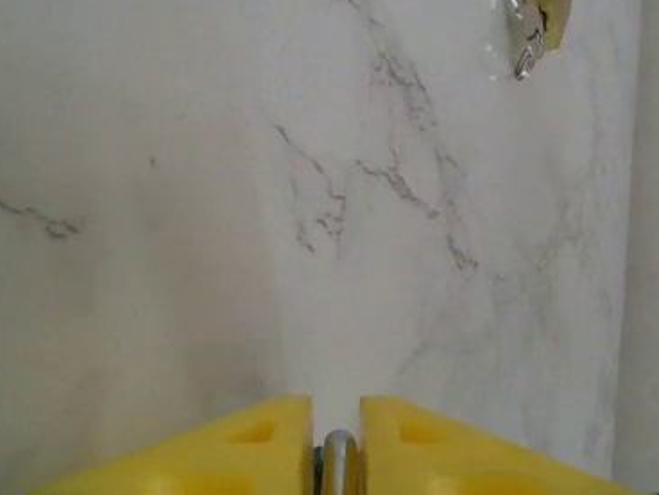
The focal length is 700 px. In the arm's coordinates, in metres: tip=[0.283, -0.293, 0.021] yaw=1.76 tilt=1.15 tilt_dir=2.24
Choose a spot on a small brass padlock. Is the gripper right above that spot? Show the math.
Small brass padlock: pixel (539, 9)
Spot straight below the gripper: (336, 432)
Gap right in the image ≈ 0.161 m
Gap up in the image ≈ 0.087 m
Image right, in the arm's axes = (cos(yaw), sin(yaw)) = (cos(1.76), sin(1.76)) = (-0.188, 0.982)
Image up, in the arm's axes = (-sin(yaw), cos(yaw)) = (-0.982, -0.188)
Move = gap right × image right + gap up × image up = 0.161 × (-0.188, 0.982) + 0.087 × (-0.982, -0.188) = (-0.116, 0.142) m
New position = tip + move = (0.283, -0.293) + (-0.116, 0.142) = (0.167, -0.151) m
Distance to move = √((-0.116)² + 0.142²) = 0.183 m
Lined up (within 0.02 m)? 0.183 ≥ 0.02, so no
